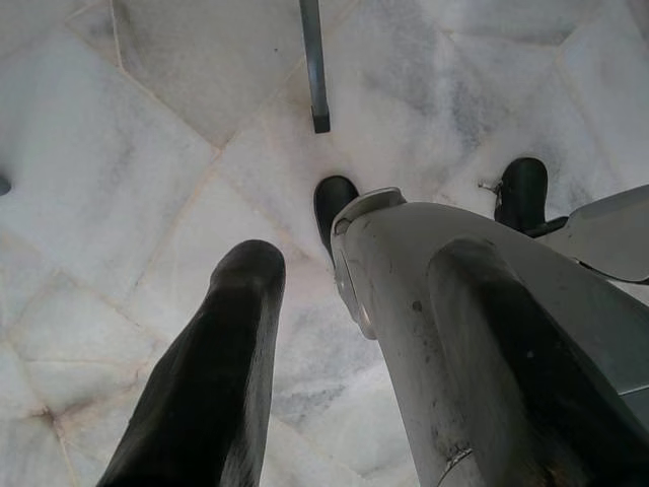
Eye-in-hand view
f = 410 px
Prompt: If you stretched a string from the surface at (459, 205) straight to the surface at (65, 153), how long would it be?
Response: About 57.0cm.

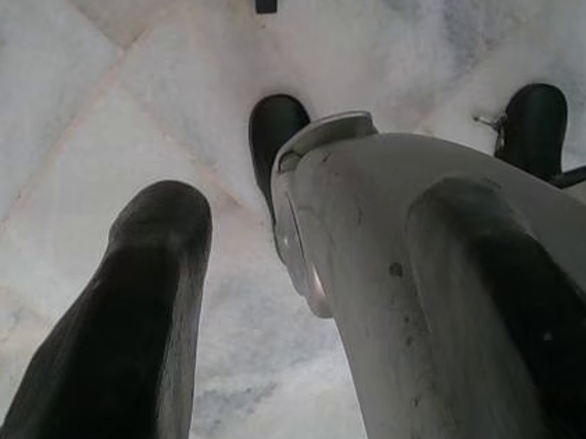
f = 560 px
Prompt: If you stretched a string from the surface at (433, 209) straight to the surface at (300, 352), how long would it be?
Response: About 58.2cm.

